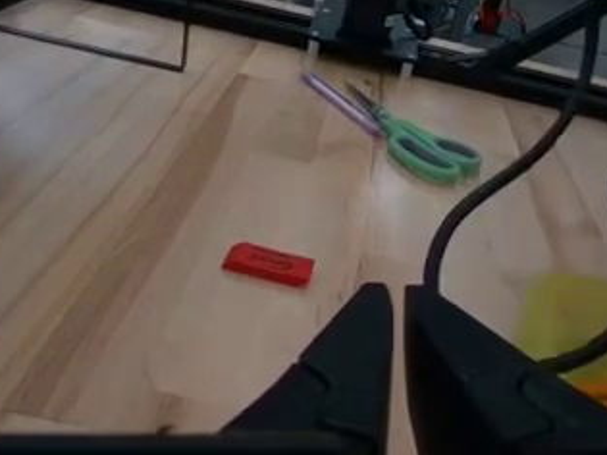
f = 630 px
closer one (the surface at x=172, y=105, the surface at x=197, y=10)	the surface at x=172, y=105
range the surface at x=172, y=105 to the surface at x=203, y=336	27.8 cm
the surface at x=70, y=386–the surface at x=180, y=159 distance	21.9 cm
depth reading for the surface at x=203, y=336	31.1 cm
